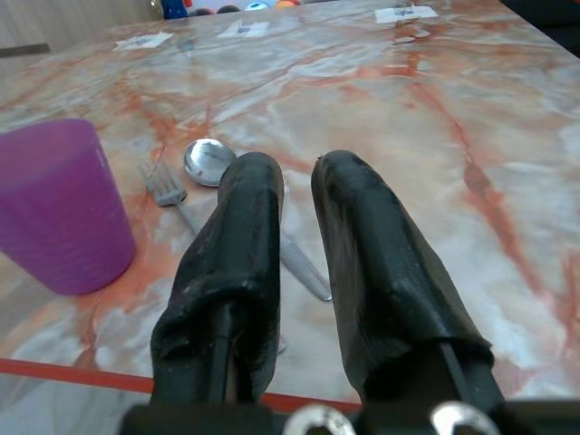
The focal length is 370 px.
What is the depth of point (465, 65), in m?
0.42
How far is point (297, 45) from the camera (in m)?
0.58
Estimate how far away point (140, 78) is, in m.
0.55
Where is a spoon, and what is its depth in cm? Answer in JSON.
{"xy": [208, 158], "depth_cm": 28.2}
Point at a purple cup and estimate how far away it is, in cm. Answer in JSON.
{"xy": [65, 230], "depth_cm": 18.1}
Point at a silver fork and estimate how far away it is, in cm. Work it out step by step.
Position in the image: (168, 192)
Opposite edges: (159, 205), (184, 189)
Apparent span = √((184 − 159)² + (205 − 189)²) = 30 px
Physical span ≈ 2.3 cm
Distance from the camera = focal length × physical span / apparent span = 370 × 2.3 / 30 = 28.4 cm
